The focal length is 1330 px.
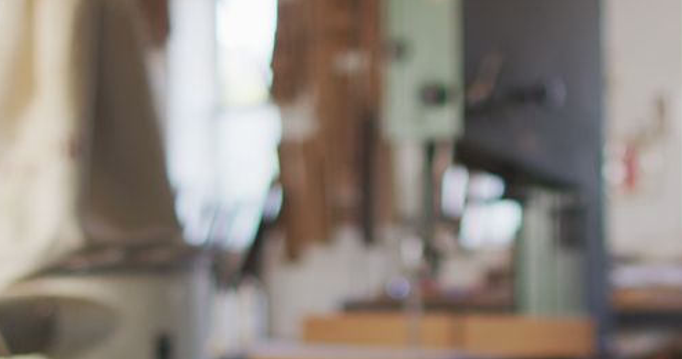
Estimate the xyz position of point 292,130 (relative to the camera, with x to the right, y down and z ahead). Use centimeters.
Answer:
(-24, -25, 686)

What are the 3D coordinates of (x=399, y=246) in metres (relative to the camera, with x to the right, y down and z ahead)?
(0.28, 0.33, 6.47)

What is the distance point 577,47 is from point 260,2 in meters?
4.45

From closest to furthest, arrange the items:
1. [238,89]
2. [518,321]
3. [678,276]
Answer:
[518,321] → [678,276] → [238,89]

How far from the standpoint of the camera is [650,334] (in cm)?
413

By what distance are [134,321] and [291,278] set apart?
4.54m

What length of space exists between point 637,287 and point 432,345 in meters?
1.45

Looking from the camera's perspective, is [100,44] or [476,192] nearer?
[100,44]

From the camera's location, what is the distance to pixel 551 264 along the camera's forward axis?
311 centimetres

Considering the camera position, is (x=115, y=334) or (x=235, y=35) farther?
(x=235, y=35)

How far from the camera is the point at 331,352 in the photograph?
2806 millimetres

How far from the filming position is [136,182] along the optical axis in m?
2.32

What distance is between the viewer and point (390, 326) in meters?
3.17

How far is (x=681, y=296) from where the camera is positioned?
4019mm

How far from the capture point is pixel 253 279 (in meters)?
6.63

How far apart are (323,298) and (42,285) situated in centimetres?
449

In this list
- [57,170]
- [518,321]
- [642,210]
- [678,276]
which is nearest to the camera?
[57,170]

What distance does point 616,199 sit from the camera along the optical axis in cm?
587

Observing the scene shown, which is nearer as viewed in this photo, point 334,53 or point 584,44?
point 584,44

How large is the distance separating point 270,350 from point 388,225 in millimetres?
3650

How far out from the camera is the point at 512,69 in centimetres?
279

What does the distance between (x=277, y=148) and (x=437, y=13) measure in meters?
4.24

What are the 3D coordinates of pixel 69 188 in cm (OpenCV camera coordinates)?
(-43, 2, 219)
